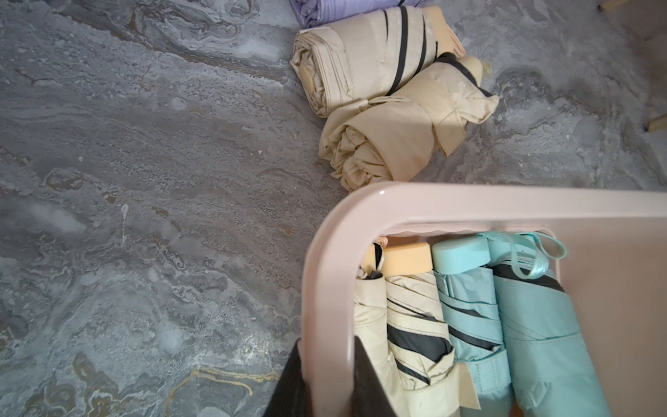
> is the surface at (567, 197) closer than 200 millimeters to the camera
Format: JSON
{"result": true}
> closest to cam between the surface at (440, 265) and the surface at (594, 138)? Format: JSON
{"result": "surface at (440, 265)"}
> Find which of the surface at (410, 21) and the surface at (478, 396) lies farther from the camera. Format: JSON
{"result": "surface at (410, 21)"}
> depth of the surface at (272, 321)
Give it in millimetres. Format: JSON
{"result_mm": 198}
> does the surface at (93, 23) exceed 100 millimeters in distance from the camera
Format: JSON
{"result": true}
> What distance is there between the surface at (478, 396) and the surface at (594, 138)? Give it in millimetres. Format: JSON
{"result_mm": 371}
> I'm wondering how far the surface at (93, 23) is from the surface at (440, 265). Give it in millimetres. Format: JSON
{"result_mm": 307}
